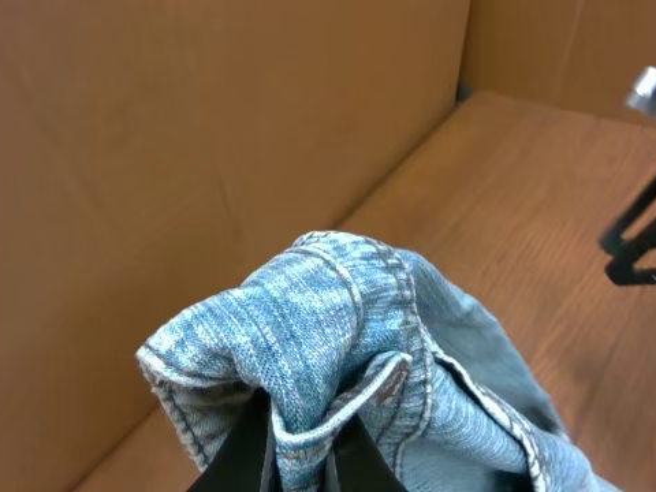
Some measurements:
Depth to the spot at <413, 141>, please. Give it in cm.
91.7
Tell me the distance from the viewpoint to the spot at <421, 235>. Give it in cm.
78.3
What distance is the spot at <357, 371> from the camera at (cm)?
9.9
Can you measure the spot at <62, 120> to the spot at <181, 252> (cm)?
21.9
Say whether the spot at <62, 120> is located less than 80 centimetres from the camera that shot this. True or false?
true
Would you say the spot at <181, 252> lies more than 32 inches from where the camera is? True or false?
false
